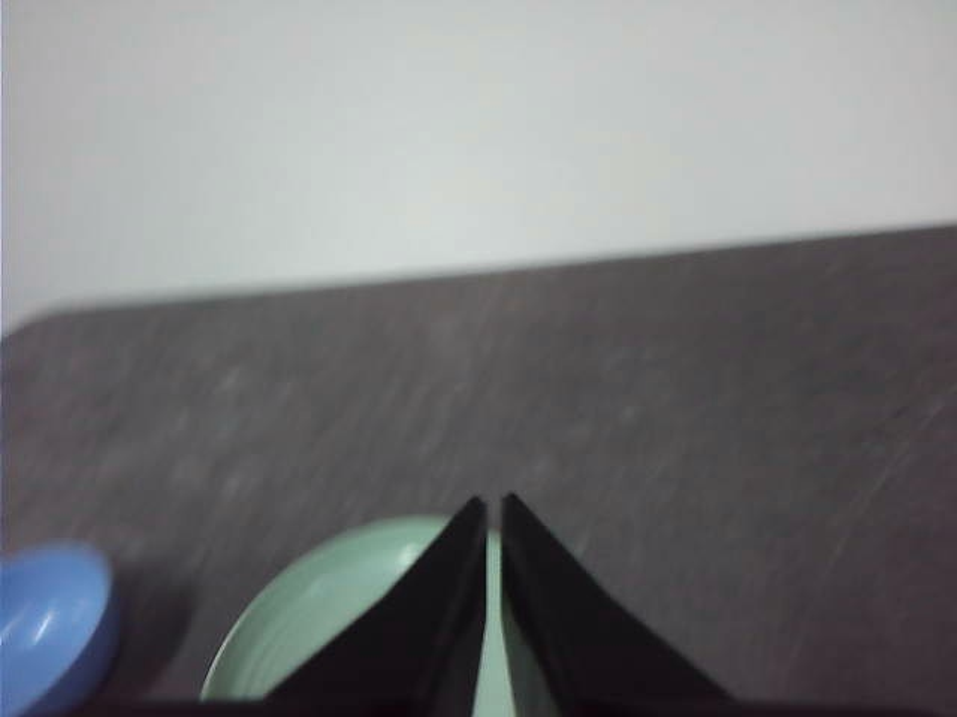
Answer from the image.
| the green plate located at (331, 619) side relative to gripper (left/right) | Left. |
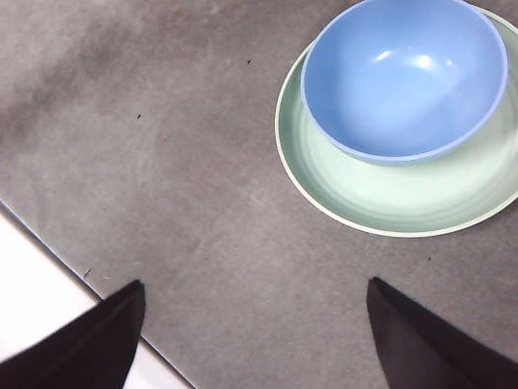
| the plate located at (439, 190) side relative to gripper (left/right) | Right. |
